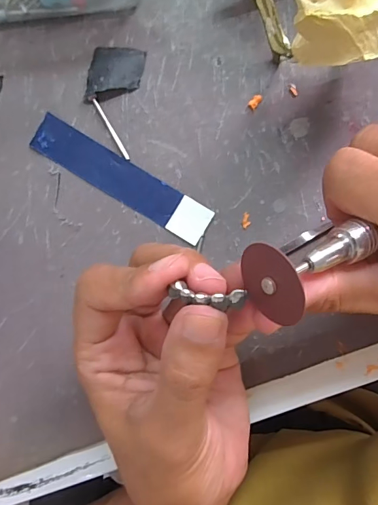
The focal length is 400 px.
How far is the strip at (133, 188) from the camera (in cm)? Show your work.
Endpoints: (37, 130), (205, 231)
Real size ≈ 10.5 cm
Apparent size = √((205 − 37)² + (231 − 130)²) = 196 px
Depth = focal length × real size / apparent size = 400 × 10.5 / 196 = 21.4 cm
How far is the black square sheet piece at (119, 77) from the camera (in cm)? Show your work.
Endpoints: (87, 74), (143, 74)
Real size ≈ 3.0 cm
Apparent size = 143 − 87 = 56 px
Depth = focal length × real size / apparent size = 400 × 3.0 / 56 = 21.4 cm
